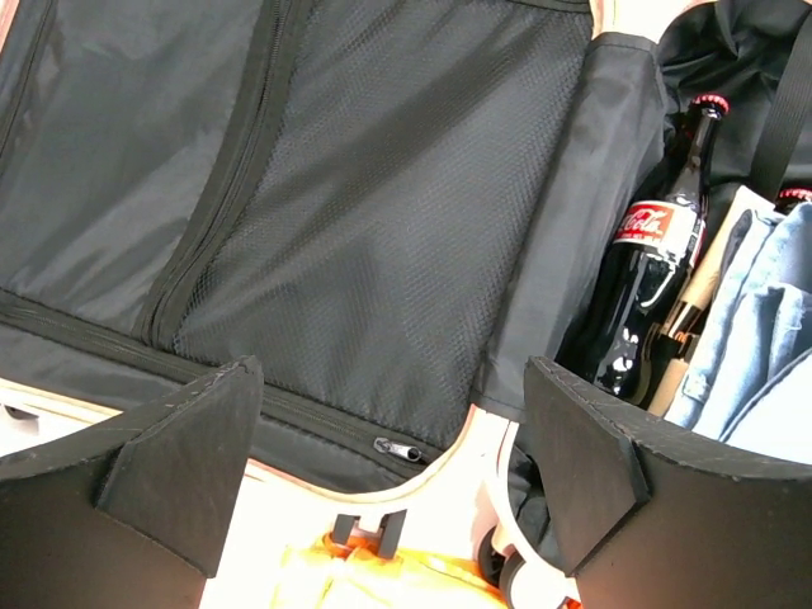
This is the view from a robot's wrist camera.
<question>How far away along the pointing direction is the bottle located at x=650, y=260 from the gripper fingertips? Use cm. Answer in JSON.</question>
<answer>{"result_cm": 16.8}</answer>
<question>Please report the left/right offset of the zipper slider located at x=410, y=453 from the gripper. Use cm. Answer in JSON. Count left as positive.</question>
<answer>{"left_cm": -0.6}</answer>
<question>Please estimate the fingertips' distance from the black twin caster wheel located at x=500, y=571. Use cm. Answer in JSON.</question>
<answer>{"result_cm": 28.5}</answer>
